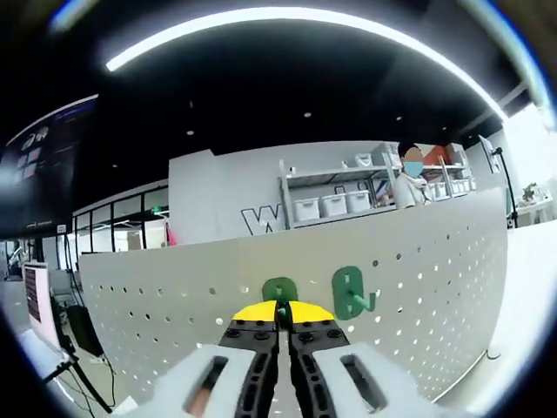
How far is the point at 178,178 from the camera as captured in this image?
254.0 centimetres

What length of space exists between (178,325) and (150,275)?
49 mm

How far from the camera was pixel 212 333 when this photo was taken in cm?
12.0

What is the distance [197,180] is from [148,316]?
275.9 centimetres

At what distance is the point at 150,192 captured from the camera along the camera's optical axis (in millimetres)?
3094

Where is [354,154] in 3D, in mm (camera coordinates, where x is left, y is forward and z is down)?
(-1276, 2858, -1026)

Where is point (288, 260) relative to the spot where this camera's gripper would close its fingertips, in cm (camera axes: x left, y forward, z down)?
(-0.9, 0.4, -1.8)

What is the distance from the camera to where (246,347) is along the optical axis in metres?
0.059

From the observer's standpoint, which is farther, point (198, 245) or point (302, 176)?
point (302, 176)

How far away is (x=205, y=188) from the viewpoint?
8.409 ft

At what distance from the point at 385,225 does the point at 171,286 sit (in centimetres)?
18.2

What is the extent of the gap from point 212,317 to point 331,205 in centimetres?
215.9

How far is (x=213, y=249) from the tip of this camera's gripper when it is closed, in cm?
5.3

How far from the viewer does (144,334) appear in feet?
0.373

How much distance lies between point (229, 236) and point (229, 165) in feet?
3.603

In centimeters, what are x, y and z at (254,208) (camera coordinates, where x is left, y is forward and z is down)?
(36.9, 265.6, -8.7)

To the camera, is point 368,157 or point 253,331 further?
point 368,157

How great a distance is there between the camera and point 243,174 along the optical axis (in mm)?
2719

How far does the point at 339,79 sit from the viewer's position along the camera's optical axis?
1.707 metres

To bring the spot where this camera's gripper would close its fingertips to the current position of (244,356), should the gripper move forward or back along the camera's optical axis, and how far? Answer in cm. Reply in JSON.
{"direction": "back", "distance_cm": 7.2}

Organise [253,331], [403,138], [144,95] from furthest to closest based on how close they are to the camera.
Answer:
[403,138] > [144,95] > [253,331]

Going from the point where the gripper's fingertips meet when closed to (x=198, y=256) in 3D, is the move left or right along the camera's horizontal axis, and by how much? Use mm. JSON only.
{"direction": "left", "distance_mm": 59}

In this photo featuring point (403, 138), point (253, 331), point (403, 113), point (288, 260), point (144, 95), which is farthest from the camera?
point (403, 138)

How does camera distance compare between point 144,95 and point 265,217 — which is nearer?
point 144,95

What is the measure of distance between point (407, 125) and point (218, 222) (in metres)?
3.664

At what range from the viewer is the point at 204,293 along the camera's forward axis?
0.407 feet

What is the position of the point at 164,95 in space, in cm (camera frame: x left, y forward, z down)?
(131.9, 147.2, -136.5)
